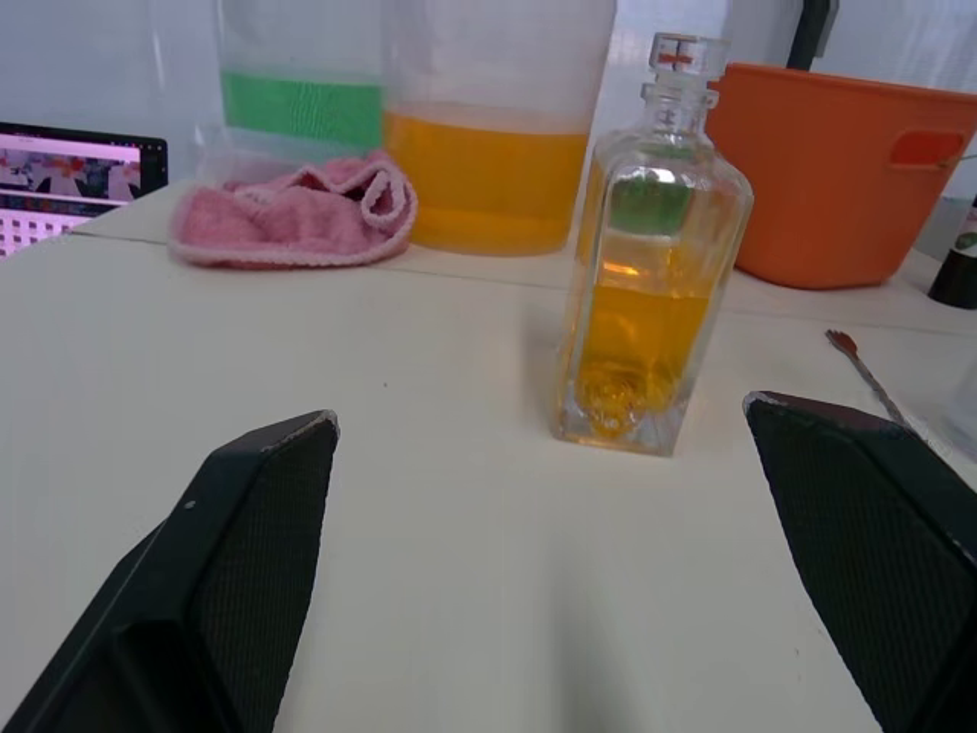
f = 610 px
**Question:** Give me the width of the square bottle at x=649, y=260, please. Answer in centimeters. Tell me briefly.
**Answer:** The real width of the square bottle at x=649, y=260 is roughly 5.9 centimeters.

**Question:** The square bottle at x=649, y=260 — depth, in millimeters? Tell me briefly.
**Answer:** The z-distance from the camera to the square bottle at x=649, y=260 is 226 millimeters.

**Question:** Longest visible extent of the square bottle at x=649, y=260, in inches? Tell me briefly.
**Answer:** The longest side of the square bottle at x=649, y=260 is approximately 6.3 inches.

